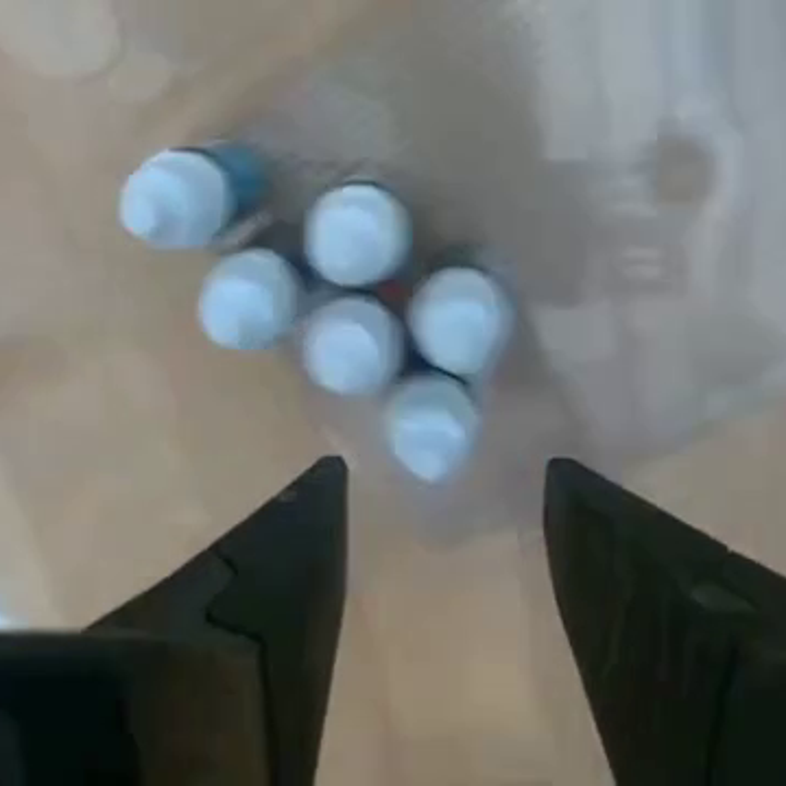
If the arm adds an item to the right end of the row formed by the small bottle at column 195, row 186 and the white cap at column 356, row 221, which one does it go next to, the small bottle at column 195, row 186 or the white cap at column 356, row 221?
the white cap

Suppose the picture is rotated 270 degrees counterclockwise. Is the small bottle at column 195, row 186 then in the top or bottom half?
top

